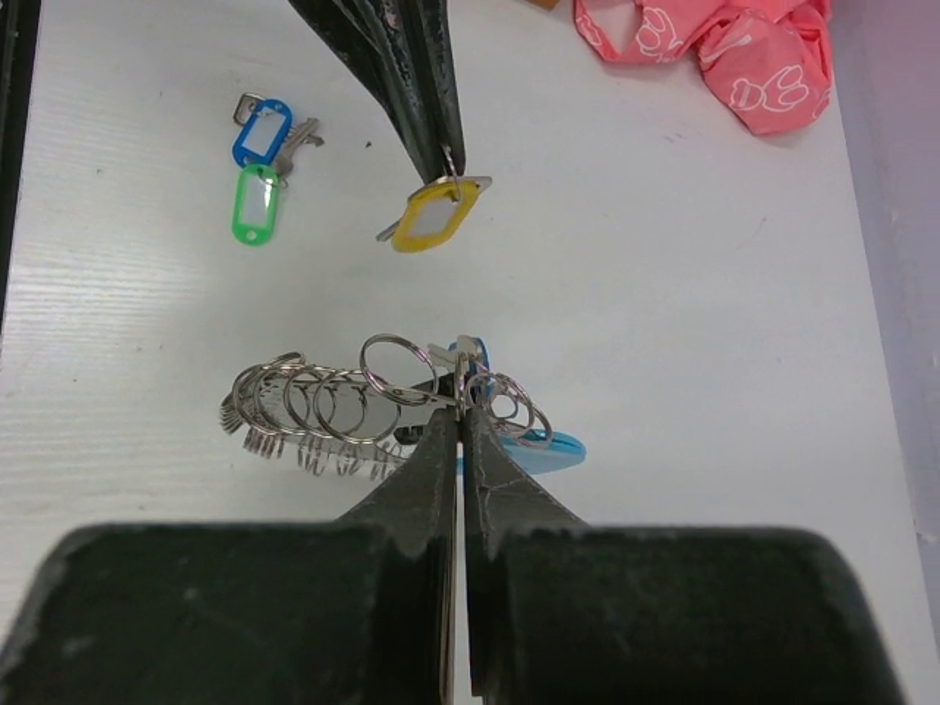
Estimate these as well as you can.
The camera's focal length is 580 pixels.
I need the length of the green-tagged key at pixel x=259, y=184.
In real life, the green-tagged key at pixel x=259, y=184 is about 47 mm long.
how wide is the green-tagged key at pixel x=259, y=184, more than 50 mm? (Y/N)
N
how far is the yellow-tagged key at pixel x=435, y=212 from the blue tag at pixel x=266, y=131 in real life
Measured in 3D, the distance from the blue tag at pixel x=266, y=131 to the yellow-tagged key at pixel x=435, y=212 is 219 mm.
